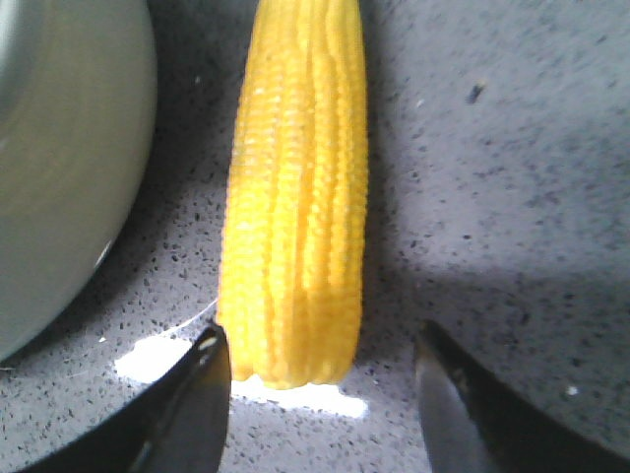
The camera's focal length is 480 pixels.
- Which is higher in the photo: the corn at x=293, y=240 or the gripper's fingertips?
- the corn at x=293, y=240
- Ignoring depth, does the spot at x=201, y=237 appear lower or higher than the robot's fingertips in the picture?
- higher
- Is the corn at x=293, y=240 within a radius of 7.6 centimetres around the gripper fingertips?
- yep
